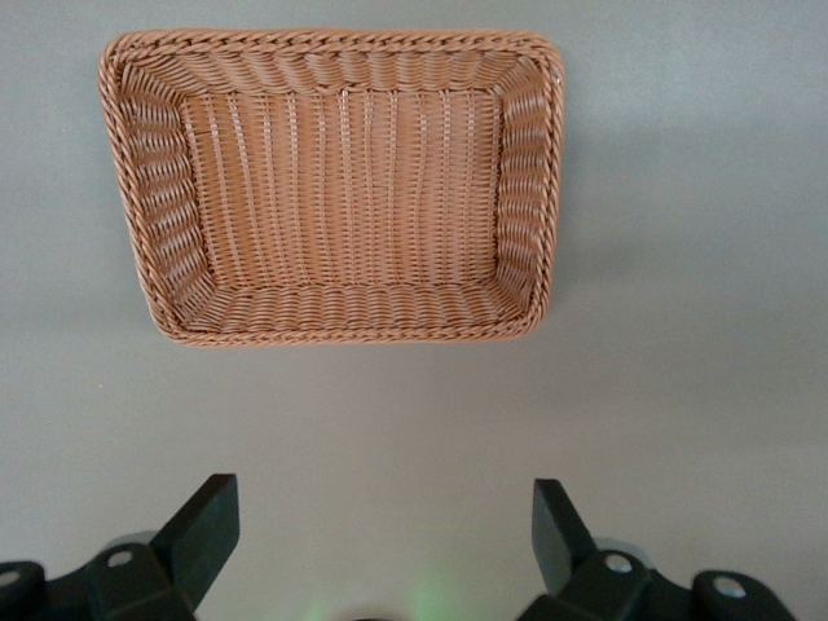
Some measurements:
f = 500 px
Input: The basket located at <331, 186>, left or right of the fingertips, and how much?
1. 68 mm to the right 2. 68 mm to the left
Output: 2
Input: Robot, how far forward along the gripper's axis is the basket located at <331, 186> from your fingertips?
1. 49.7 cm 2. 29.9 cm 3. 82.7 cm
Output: 2
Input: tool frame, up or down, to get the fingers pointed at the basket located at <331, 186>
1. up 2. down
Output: 1
